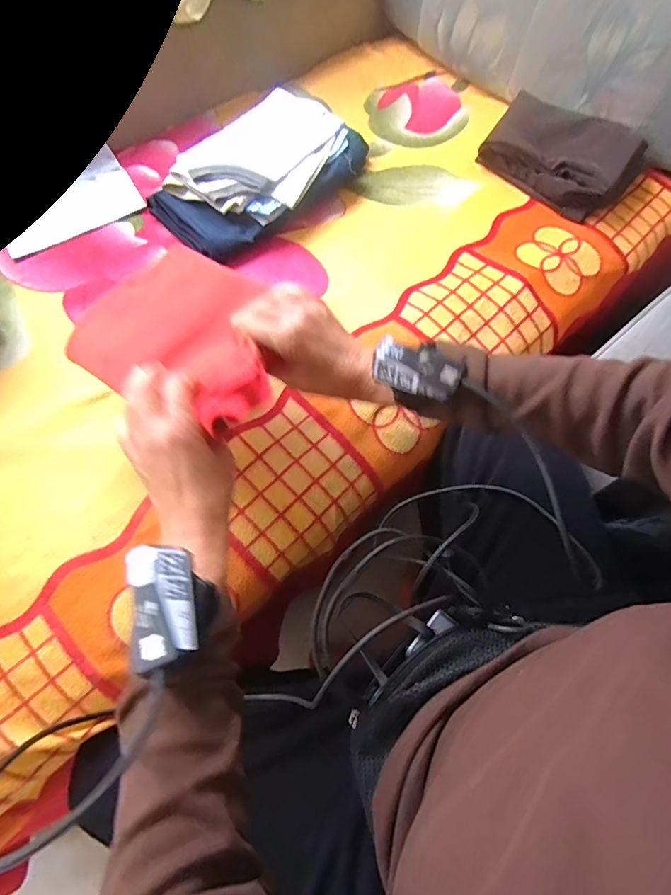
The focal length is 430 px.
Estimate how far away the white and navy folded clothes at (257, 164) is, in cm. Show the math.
Opposite edges: (170, 231), (338, 116)
Physical size ≈ 32.0 cm
Size in the image = √((338 − 170)² + (231 − 116)²) = 204 px
Distance from the camera = focal length × physical size ÷ size in the image = 430 × 32.0 ÷ 204 = 67.5 cm
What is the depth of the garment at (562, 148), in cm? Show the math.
Opposite edges: (505, 113), (626, 189)
Physical size ≈ 23.6 cm
Size in the image = √((626 − 505)² + (189 − 113)²) = 143 px
Distance from the camera = focal length × physical size ÷ size in the image = 430 × 23.6 ÷ 143 = 71.0 cm
